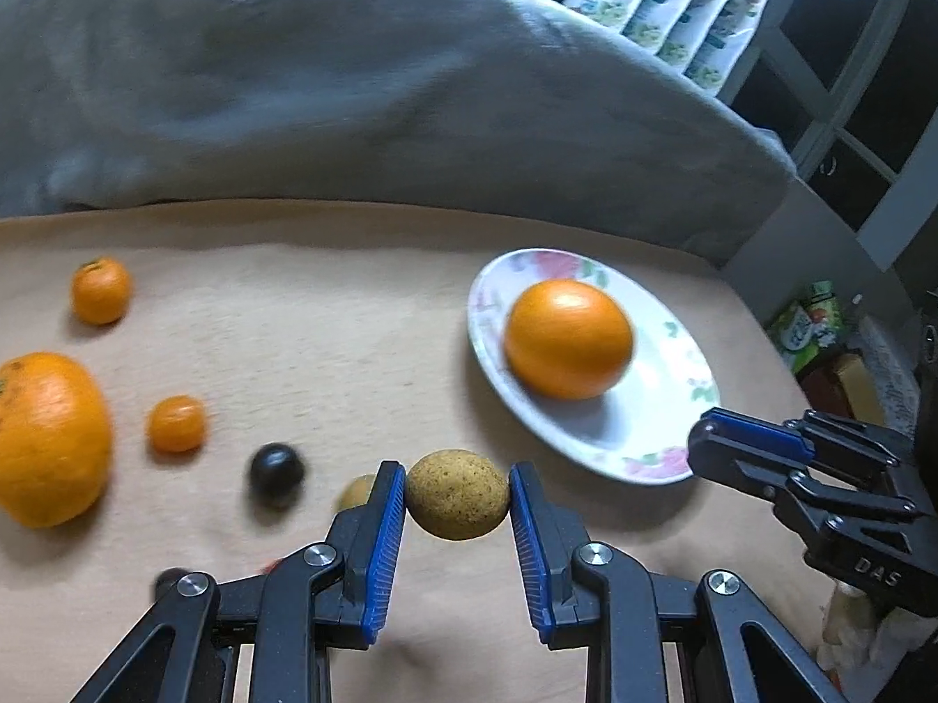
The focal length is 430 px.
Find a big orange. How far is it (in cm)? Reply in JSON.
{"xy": [569, 338], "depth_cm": 20.0}
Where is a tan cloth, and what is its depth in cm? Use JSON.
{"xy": [317, 329], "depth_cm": 22.1}
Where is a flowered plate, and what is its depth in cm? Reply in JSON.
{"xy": [631, 433], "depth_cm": 24.2}
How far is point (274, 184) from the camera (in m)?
0.233
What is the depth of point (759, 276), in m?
0.539
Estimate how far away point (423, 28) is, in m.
0.189
